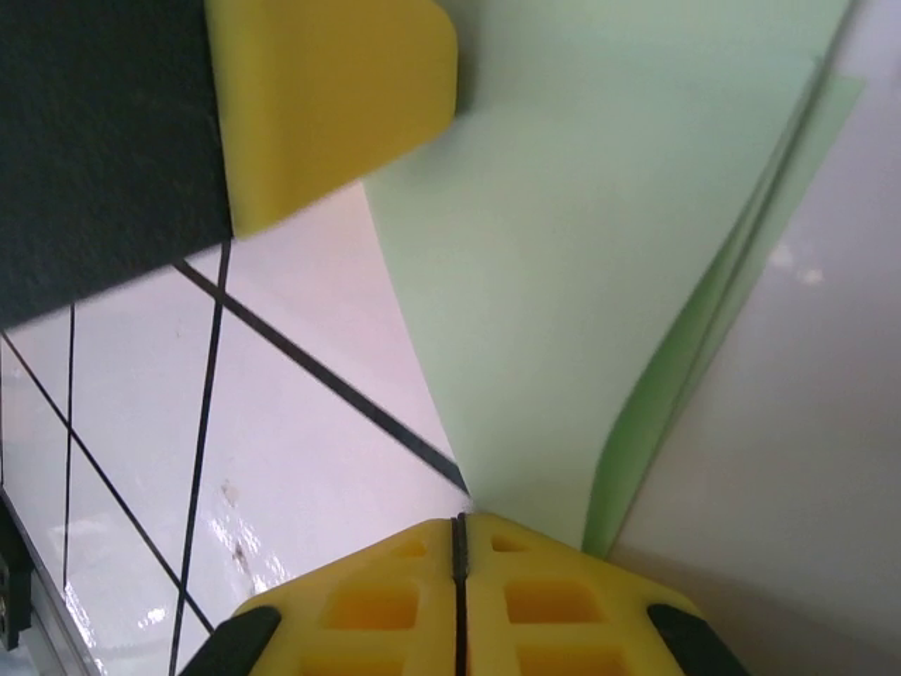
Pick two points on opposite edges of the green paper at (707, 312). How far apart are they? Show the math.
Real size ≈ 6.4 cm
Endpoints: (583, 539), (837, 78)
Size in pixels = √((837 - 583)² + (539 - 78)²) = 526 px
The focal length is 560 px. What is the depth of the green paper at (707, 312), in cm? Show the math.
Distance from the camera = focal length · real size / size in pixels = 560 · 6.4 / 526 = 6.8 cm
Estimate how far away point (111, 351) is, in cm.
18.9
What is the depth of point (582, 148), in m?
0.075
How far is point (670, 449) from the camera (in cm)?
7.1
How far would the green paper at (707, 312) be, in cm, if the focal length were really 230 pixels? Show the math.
Distance from the camera = focal length · real size / size in pixels = 230 · 6.4 / 526 = 2.8 cm
